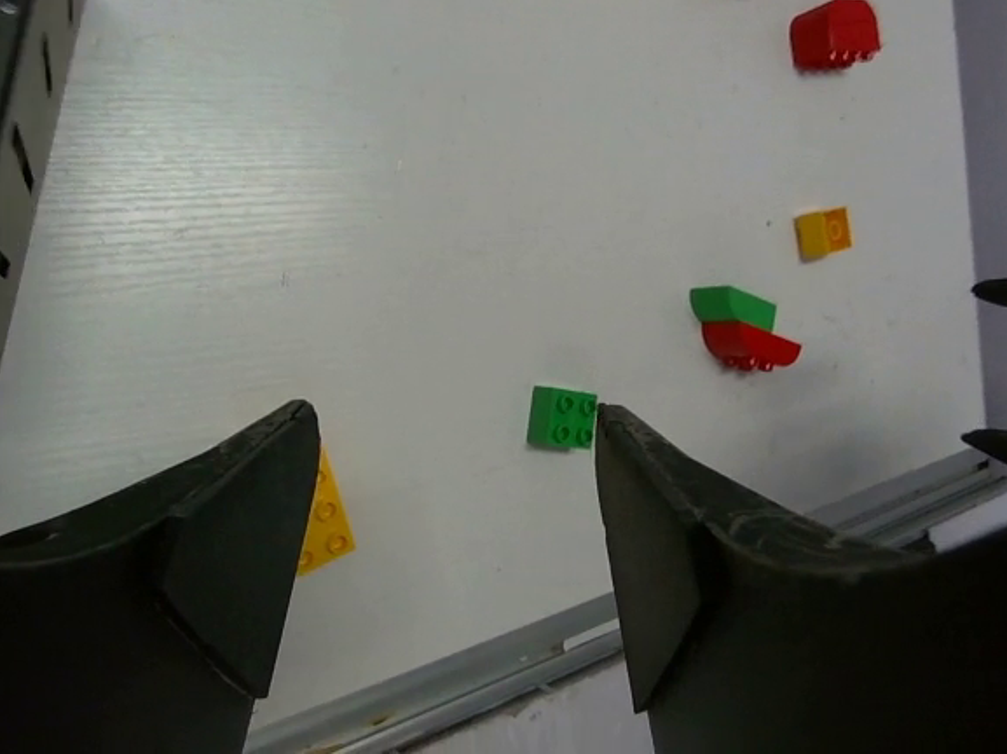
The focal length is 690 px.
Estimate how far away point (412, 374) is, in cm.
35.0
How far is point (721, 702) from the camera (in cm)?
7.3
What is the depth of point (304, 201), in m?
0.323
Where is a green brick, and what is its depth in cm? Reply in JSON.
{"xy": [564, 414], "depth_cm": 37.5}
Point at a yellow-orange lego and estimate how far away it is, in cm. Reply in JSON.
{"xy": [824, 231], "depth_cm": 49.1}
